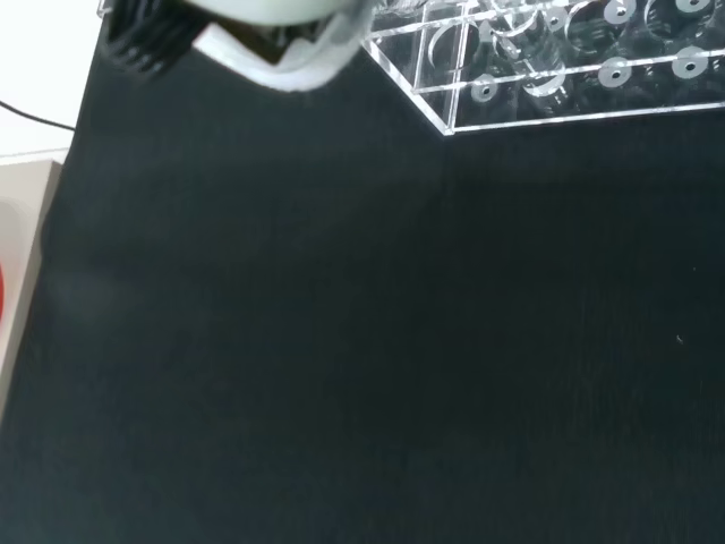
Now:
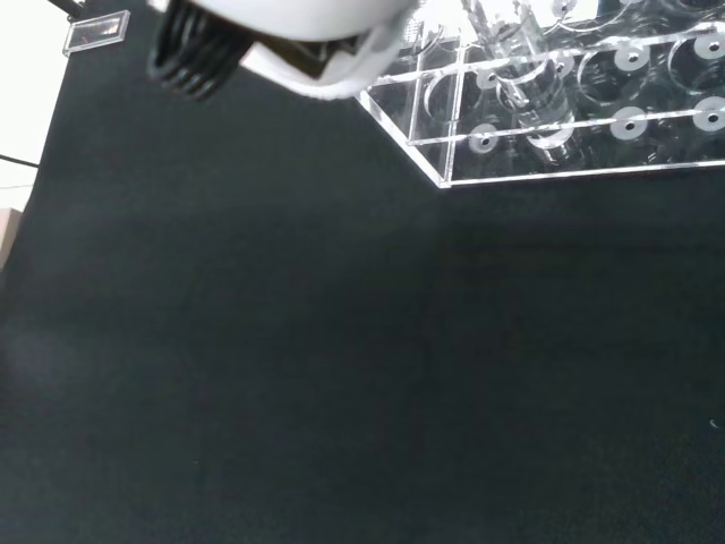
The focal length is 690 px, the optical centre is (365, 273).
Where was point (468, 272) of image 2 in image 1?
[468, 211]
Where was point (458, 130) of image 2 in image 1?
[462, 78]
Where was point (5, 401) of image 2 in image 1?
[51, 335]
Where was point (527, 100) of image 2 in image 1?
[519, 50]
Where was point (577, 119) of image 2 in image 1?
[567, 67]
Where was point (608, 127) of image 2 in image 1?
[596, 75]
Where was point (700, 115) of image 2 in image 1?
[677, 62]
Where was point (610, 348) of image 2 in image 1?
[591, 275]
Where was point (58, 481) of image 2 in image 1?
[101, 403]
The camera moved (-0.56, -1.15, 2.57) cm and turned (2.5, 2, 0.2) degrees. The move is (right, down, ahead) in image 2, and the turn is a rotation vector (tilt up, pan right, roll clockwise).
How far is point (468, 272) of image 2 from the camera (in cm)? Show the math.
In image 1: (468, 211)
Lens distortion: small
Without the rotation = (468, 211) rotated by (-2.5, -2, -0.2) degrees = (443, 241)
Parallax in y = 241 − 272 = -31 px
Pixels from centre = 241 − 273 = -32 px
Depth = (focal length × move down − pixels from centre × move ahead) / parallax = (690 × (-1.15) − (-32) × 2.57) / (-31) = (-793.5 − (-82.24)) / (-31) = -711.26 / (-31) = 22.9 cm
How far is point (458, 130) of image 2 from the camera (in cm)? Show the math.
In image 1: (462, 78)
Lens distortion: small
Without the rotation = (462, 78) rotated by (-2.5, -2, -0.2) degrees = (436, 111)
Parallax in x = 436 − 458 = -22 px
Pixels from centre = 436 − 365 = 71 px
Depth = (focal length × move right − pixels from centre × move ahead) / parallax = (690 × (-0.56) − 71 × 2.57) / (-22) = (-386.4 − 182.47) / (-22) = -568.87 / (-22) = 25.9 cm
